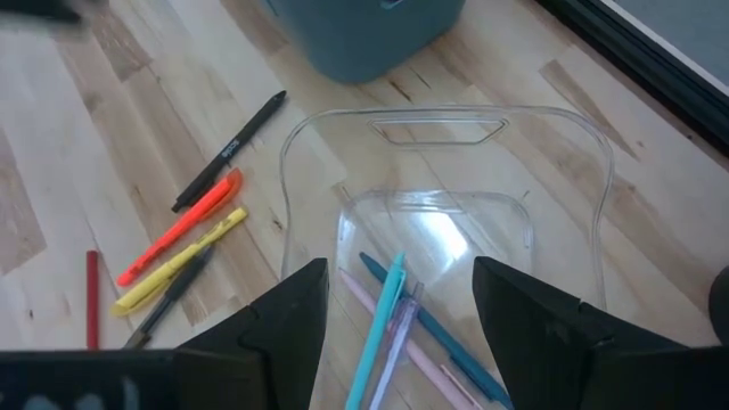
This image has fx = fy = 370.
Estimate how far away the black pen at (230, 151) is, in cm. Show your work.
Actual span: about 14.2 cm
Opposite edges: (175, 211), (285, 94)
Span in pixels = sqrt((285 - 175)^2 + (211 - 94)^2) = 161 px
Distance = focal length * actual span / span in pixels = 370 * 14.2 / 161 = 32.6 cm
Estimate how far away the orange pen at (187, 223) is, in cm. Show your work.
Actual span: about 13.8 cm
Opposite edges: (119, 285), (242, 175)
Span in pixels = sqrt((242 - 119)^2 + (285 - 175)^2) = 165 px
Distance = focal length * actual span / span in pixels = 370 * 13.8 / 165 = 30.9 cm
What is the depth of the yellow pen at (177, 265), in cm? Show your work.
Actual span: about 13.5 cm
Opposite edges: (115, 315), (245, 212)
Span in pixels = sqrt((245 - 115)^2 + (315 - 212)^2) = 166 px
Distance = focal length * actual span / span in pixels = 370 * 13.5 / 166 = 30.1 cm
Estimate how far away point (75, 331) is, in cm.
30.7
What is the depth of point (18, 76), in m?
0.402
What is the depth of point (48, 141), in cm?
36.9
